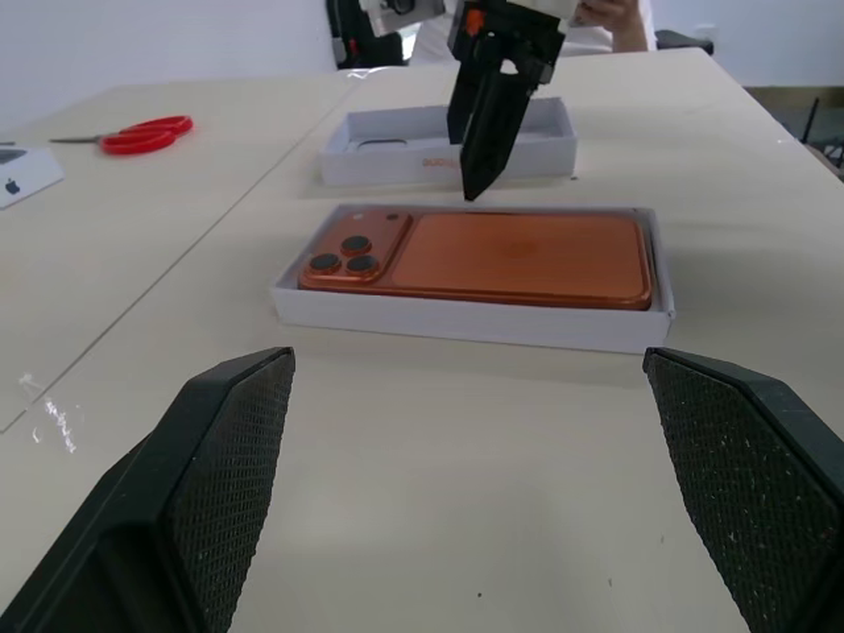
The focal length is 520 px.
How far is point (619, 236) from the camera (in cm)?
24.8
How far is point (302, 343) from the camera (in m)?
0.25
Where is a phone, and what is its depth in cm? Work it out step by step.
Location: (572, 260)
Opposite edges: (312, 250), (647, 262)
Size in the image = √((647 − 312)² + (262 − 250)²) = 335 px
True size ≈ 15.9 cm
Depth = focal length × true size / size in the image = 520 × 15.9 / 335 = 24.7 cm
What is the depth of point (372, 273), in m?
0.24
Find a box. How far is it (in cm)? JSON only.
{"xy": [604, 330], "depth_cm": 21.4}
